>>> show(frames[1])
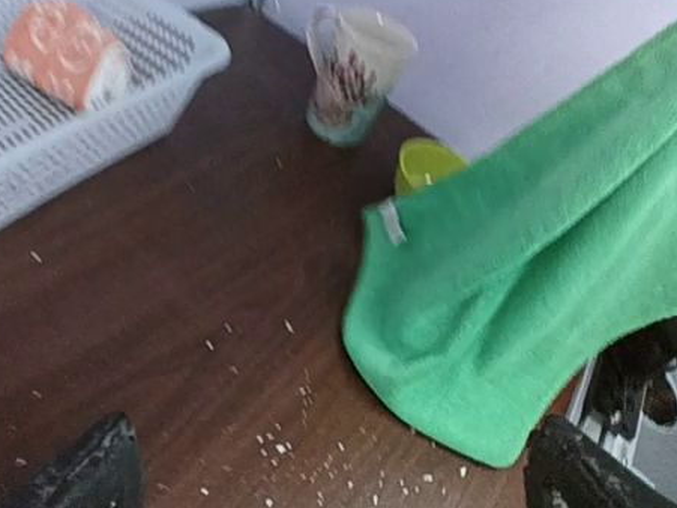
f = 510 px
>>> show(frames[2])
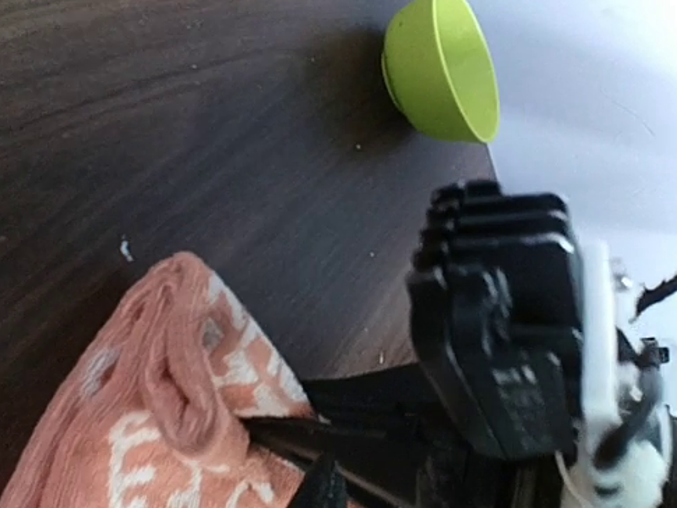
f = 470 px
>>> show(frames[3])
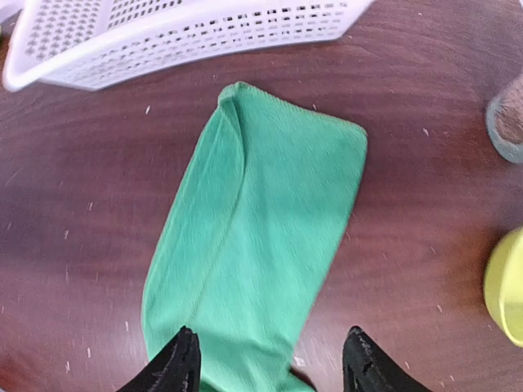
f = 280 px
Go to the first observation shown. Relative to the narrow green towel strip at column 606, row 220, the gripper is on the left.
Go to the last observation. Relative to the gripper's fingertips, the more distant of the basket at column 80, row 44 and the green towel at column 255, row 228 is the basket.
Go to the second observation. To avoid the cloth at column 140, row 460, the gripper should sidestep right.
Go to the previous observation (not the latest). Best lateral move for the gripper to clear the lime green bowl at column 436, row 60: left.
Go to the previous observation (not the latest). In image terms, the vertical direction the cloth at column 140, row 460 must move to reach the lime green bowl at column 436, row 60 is up.
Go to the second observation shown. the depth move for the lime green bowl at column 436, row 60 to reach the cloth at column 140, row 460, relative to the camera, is closer
